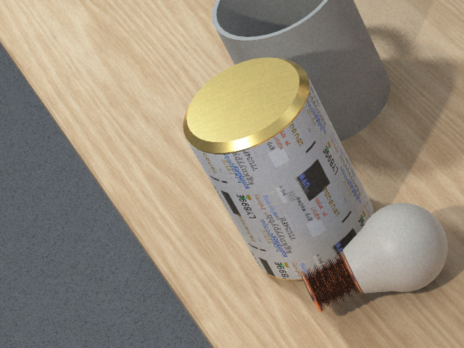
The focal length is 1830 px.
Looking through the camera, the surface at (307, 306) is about 1013 millimeters away.
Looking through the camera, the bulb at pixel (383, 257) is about 960 millimeters away.
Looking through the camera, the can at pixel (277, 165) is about 969 millimeters away.
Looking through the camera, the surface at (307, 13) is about 1137 millimeters away.
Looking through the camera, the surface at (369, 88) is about 1098 millimeters away.
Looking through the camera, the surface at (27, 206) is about 2281 millimeters away.
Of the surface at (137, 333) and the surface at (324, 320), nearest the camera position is the surface at (324, 320).
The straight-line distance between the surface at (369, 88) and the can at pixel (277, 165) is 149 millimeters.
